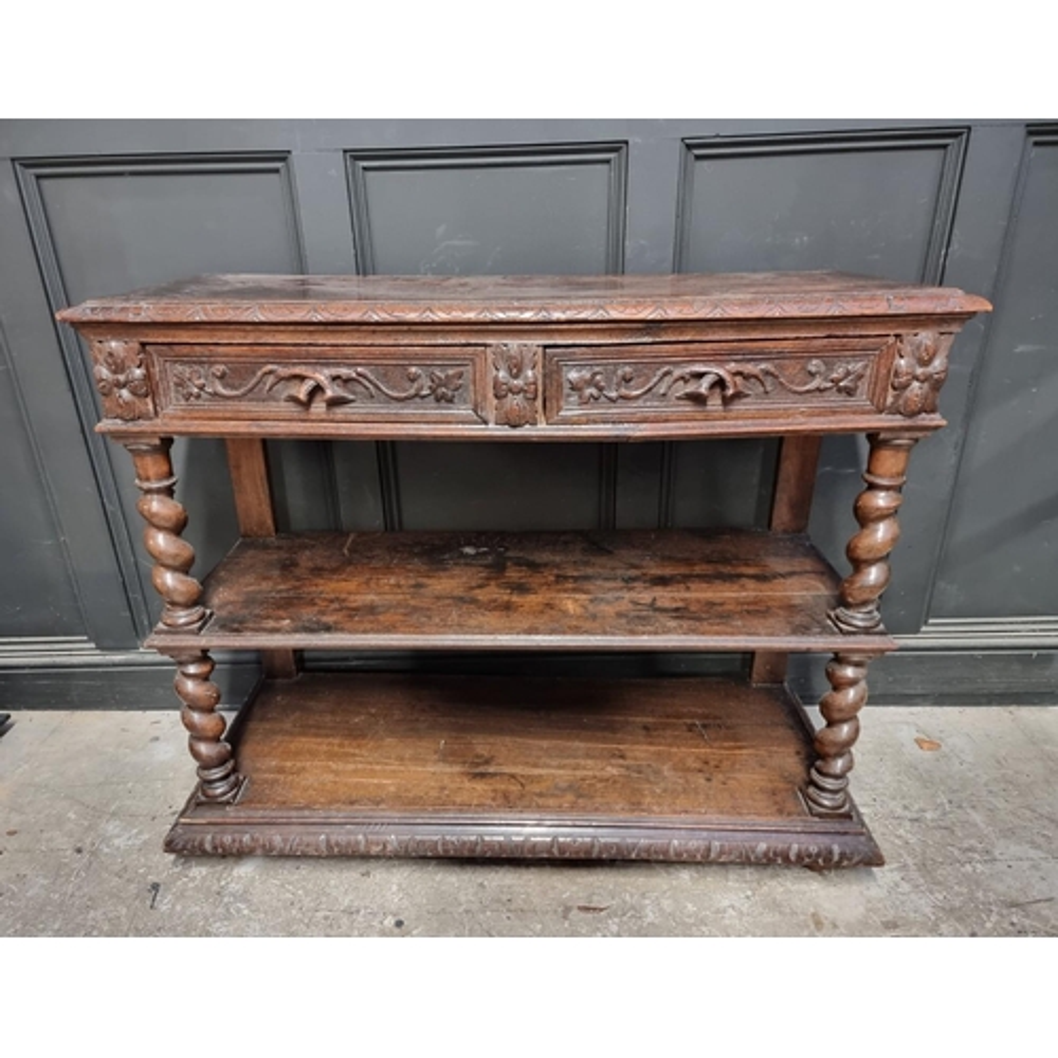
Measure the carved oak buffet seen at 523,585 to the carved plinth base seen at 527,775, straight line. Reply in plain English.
1.1 ft

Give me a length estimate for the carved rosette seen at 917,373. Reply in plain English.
It comes to about 0.4 ft.

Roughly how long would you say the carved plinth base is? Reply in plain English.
About 3.8 ft.

